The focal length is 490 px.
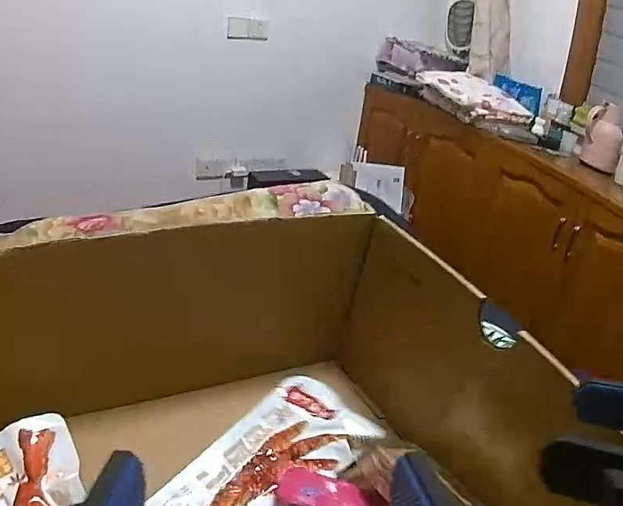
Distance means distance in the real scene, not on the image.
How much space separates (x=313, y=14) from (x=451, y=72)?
612 millimetres

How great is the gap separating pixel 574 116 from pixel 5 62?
207.3 centimetres

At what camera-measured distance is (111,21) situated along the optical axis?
1.537 meters

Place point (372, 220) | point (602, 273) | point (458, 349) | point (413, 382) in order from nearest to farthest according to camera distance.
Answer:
point (458, 349) → point (413, 382) → point (372, 220) → point (602, 273)

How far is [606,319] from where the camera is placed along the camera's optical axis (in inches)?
49.14

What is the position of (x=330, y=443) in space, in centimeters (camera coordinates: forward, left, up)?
(27.6, -1.2, -11.3)

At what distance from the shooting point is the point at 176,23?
1.661m

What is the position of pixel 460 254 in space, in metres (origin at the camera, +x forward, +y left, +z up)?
(1.798, -0.567, 0.005)

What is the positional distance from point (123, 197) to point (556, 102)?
178.2cm

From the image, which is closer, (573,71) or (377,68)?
(573,71)

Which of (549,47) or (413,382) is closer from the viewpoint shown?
(413,382)

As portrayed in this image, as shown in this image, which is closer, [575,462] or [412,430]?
[575,462]

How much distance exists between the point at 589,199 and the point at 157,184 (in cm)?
161.2

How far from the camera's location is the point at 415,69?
1.912m

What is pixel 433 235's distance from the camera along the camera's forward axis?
6.291ft

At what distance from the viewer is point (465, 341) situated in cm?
26.4

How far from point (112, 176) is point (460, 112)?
1.352 meters

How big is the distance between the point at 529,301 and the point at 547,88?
0.914m

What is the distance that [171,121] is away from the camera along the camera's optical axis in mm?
1855

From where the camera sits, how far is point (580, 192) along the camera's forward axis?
1.297 metres

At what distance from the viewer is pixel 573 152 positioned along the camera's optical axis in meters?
1.592

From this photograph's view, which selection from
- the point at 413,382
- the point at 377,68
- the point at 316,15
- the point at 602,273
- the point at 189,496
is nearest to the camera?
the point at 189,496

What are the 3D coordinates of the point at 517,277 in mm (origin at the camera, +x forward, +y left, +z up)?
(1558, -704, -64)
